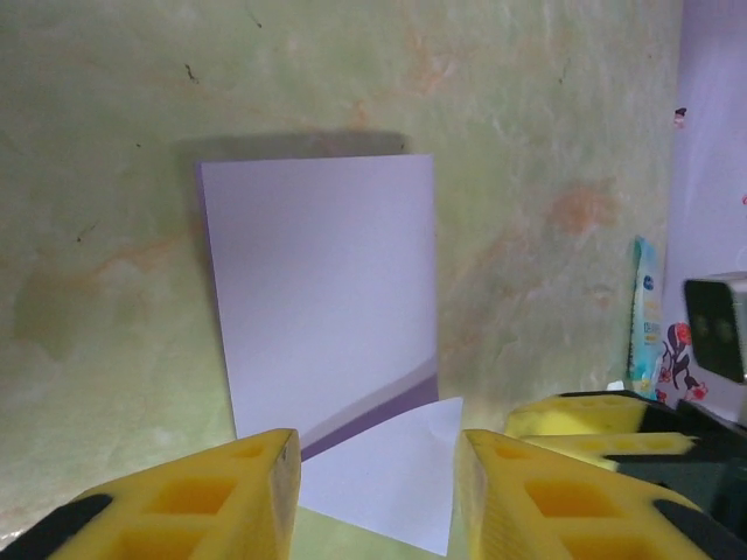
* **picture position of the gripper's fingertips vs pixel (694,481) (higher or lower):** higher
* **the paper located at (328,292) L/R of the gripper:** left
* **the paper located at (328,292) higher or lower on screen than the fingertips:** higher
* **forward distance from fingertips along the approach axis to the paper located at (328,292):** 7.5 cm
